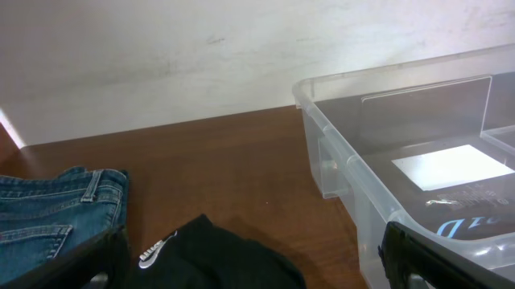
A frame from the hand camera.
- If you covered the half of the photo that doesn't show the white logo, which half would stay visible, right or left?
[a] left
[b] right
- [a] left
- Which image half, right or left, should the arm drop a lid in so it is on the other side from the white logo?
[a] right
[b] left
- [a] right
